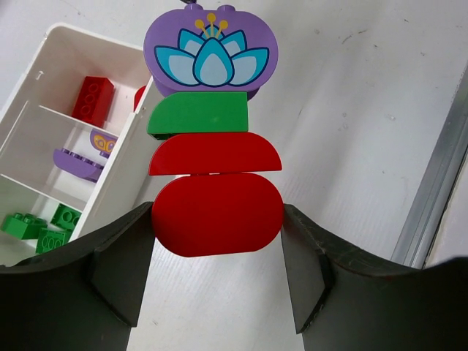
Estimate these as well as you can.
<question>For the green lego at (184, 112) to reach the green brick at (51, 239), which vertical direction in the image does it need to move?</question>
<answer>Down</answer>
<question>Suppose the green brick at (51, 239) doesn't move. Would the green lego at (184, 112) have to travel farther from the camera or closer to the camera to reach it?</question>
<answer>Farther</answer>
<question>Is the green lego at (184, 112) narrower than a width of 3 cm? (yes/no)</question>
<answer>Yes</answer>
